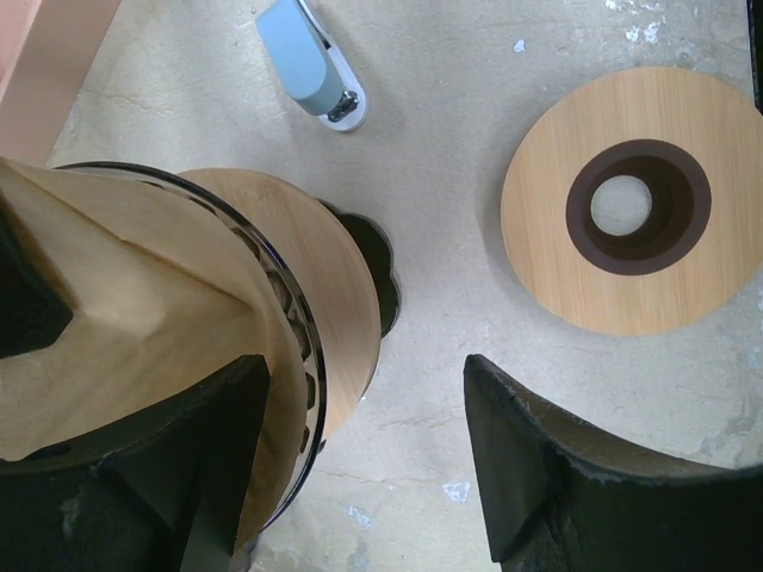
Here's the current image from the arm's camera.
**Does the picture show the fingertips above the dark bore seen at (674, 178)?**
No.

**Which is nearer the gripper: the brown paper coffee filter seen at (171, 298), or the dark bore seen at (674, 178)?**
It's the brown paper coffee filter that's closer.

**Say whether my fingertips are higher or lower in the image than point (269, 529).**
In the image, the fingertips appear higher than point (269, 529).

